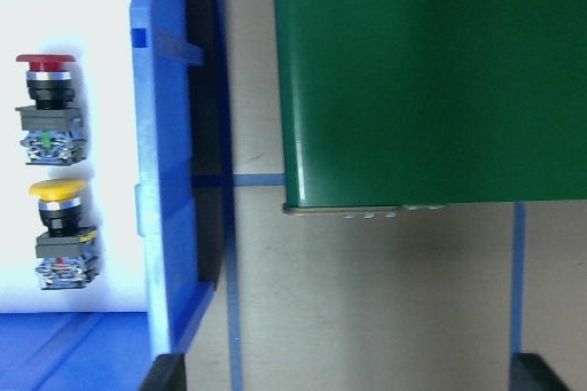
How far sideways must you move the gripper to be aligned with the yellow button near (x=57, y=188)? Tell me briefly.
19.8 cm left.

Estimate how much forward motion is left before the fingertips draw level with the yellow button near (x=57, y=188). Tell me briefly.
Roughly 22.8 cm.

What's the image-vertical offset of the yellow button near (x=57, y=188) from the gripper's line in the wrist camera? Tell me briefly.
Target offset 2.0 cm up.

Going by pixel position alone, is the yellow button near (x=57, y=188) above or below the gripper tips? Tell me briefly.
The yellow button near (x=57, y=188) appears above the gripper tips in the image.

